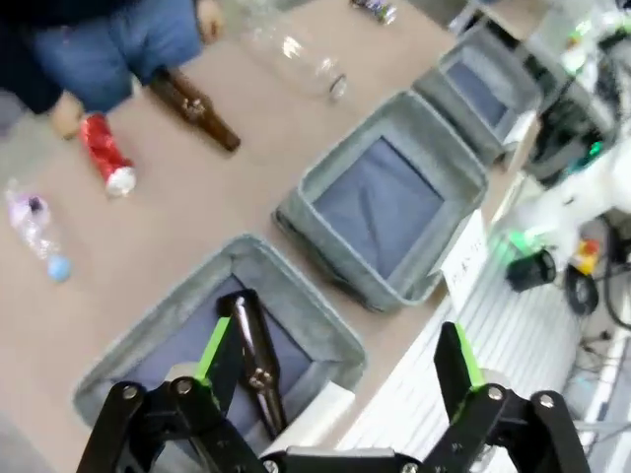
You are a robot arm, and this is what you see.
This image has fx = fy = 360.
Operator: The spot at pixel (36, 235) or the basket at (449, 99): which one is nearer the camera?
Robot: spot at pixel (36, 235)
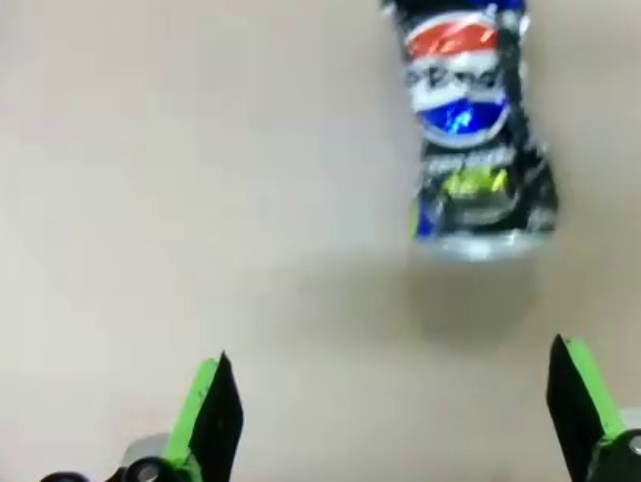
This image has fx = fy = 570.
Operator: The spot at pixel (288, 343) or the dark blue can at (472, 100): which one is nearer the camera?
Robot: dark blue can at (472, 100)
